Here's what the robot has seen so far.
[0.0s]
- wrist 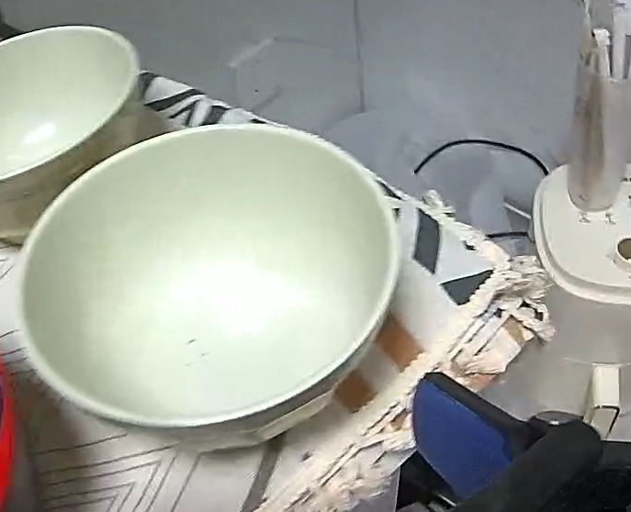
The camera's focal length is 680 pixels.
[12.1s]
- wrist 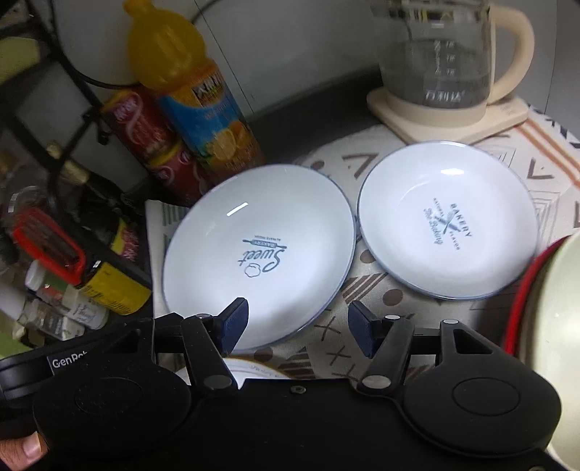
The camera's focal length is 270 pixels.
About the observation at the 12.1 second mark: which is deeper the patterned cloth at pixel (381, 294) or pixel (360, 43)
pixel (360, 43)

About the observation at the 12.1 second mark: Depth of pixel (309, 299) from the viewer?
23.1 cm

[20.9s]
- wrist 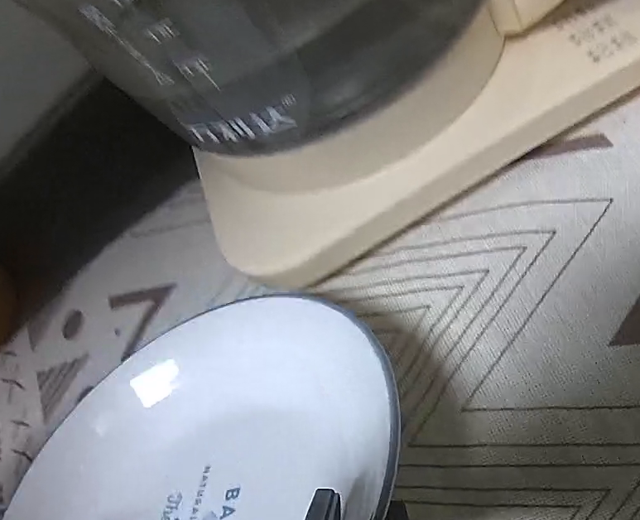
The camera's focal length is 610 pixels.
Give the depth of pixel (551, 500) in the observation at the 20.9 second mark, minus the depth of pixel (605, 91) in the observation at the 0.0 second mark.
-41.2 cm

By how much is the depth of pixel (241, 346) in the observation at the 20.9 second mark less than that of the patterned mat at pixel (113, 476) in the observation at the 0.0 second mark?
7.7 cm

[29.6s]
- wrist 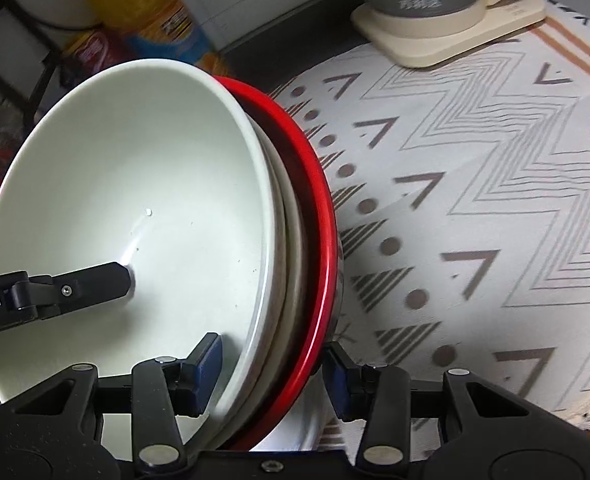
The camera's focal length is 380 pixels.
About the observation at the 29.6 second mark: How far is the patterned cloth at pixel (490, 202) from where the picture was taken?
26.7 cm

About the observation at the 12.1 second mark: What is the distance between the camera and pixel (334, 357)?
19.8 cm

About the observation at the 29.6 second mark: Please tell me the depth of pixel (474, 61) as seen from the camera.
33.7 cm

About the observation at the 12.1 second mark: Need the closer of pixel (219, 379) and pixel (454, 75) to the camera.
pixel (219, 379)

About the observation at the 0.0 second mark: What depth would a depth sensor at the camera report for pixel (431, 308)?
32.4 cm

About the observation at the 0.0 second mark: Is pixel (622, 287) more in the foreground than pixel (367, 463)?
nope

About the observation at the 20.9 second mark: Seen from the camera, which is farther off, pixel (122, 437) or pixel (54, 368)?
pixel (54, 368)

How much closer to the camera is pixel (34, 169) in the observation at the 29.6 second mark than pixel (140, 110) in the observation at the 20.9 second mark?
20.3 cm

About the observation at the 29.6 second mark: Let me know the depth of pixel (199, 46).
37.2 cm

